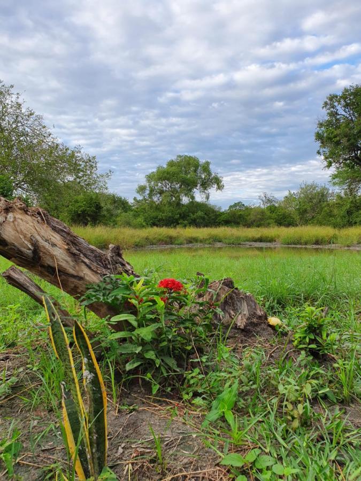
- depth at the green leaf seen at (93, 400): 77 cm
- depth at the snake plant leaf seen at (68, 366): 81 cm
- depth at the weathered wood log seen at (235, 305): 138 cm
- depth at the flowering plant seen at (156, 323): 103 cm
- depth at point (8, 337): 137 cm
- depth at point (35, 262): 118 cm
